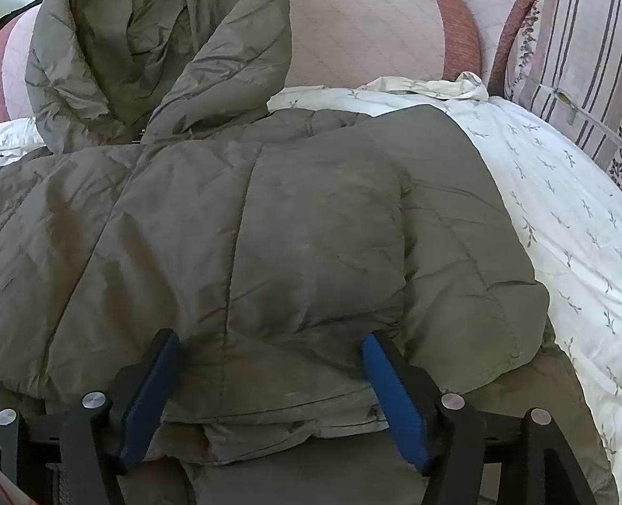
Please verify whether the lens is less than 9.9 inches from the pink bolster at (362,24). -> No.
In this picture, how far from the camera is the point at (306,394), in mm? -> The depth is 111 millimetres.
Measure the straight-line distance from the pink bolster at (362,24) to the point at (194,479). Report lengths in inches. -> About 18 inches apart.
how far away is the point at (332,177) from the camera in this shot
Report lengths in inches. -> 6 inches from the camera.
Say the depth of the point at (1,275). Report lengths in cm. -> It's 10 centimetres away.
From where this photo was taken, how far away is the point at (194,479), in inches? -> About 4 inches from the camera.
